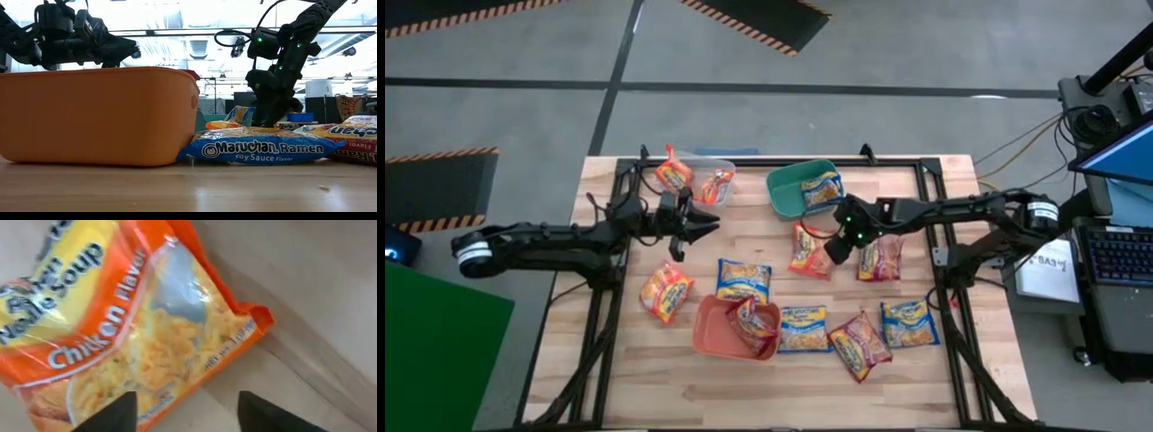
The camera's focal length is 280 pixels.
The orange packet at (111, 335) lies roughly 46 mm from the fingertips.
